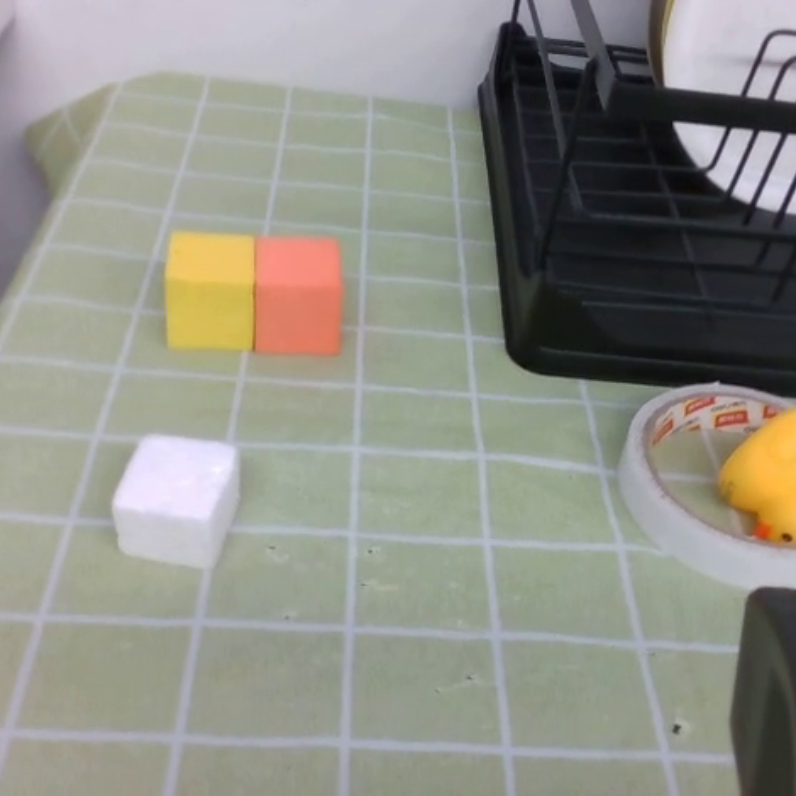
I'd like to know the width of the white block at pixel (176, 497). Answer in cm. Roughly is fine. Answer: Width-wise, the white block at pixel (176, 497) comes in at 4 centimetres.
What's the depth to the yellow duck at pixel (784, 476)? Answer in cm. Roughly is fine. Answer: The distance from the camera to the yellow duck at pixel (784, 476) is 38 centimetres.
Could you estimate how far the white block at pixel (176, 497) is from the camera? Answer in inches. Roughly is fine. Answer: The camera sees the white block at pixel (176, 497) at a depth of 14 inches.
